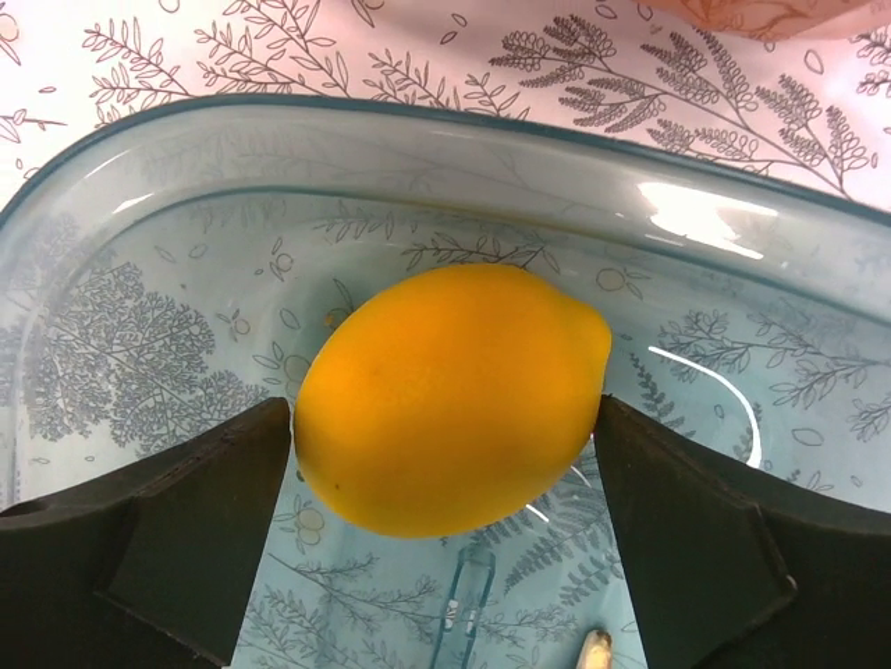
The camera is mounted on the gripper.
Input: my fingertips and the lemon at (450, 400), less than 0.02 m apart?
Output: No
